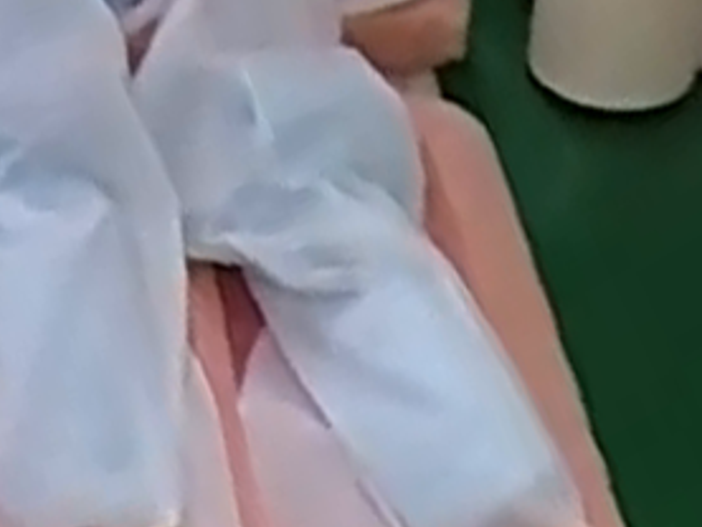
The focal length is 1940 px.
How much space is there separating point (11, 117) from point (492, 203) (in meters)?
0.148

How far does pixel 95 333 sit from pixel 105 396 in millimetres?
16

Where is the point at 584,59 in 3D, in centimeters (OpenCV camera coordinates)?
(7.5, -6.7, 65.8)

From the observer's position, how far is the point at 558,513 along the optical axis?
45.6cm

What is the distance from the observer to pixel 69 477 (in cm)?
46.4

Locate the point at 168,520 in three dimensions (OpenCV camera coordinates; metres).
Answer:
(-0.044, 0.062, 0.470)

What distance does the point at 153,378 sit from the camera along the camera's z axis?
47.1 centimetres

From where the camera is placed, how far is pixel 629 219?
694 mm

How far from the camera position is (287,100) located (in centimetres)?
51.7

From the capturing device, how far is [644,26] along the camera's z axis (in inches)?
25.58

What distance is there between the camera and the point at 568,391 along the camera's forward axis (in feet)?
1.693

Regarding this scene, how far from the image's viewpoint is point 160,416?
1.540 feet

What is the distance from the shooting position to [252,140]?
1.686 ft

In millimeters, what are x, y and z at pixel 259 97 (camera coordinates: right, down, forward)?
(-24, -43, 508)
